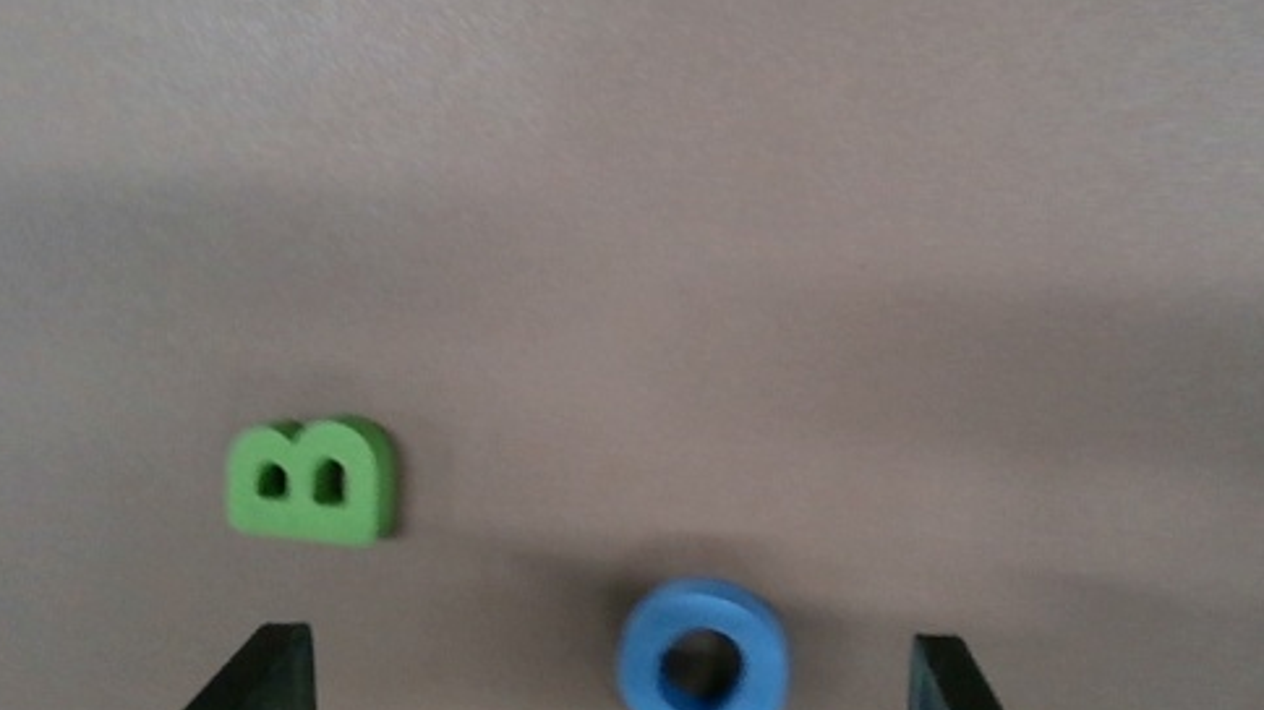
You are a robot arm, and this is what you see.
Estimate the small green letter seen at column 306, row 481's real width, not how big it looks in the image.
2.4cm
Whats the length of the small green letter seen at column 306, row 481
3.5cm
